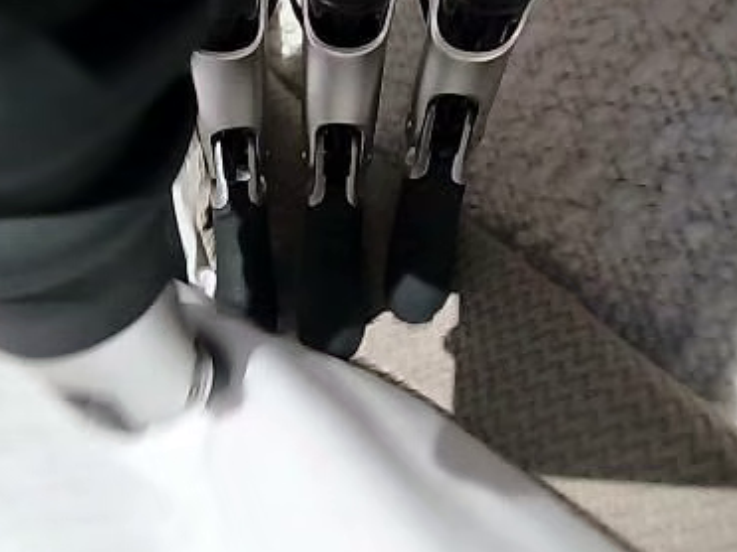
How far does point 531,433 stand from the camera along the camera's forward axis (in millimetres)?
127

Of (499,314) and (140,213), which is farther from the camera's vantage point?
(499,314)

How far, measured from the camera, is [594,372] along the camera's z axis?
13.1 cm

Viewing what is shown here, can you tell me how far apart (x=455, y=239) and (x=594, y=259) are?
2.8cm

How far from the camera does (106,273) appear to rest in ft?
0.225

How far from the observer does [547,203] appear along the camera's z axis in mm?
146

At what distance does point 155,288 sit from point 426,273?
0.066 m

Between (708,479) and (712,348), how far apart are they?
24mm

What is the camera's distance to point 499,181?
15.2 cm

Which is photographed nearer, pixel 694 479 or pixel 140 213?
pixel 140 213

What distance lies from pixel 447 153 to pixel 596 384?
53 mm

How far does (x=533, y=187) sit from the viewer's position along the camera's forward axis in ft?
0.486

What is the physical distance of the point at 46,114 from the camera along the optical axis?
0.170 ft

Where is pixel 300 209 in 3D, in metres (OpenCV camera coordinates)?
(-0.016, -0.015, 0.146)

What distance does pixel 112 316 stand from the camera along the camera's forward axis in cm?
7.0

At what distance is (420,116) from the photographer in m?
0.125

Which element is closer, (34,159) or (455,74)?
(34,159)

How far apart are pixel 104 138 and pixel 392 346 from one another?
8.8cm

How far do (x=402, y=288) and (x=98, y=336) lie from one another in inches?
2.70

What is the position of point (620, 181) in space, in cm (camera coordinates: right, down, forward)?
(4.9, -1.8, 14.1)

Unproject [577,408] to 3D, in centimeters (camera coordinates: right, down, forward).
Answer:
(3.9, 2.6, 12.9)
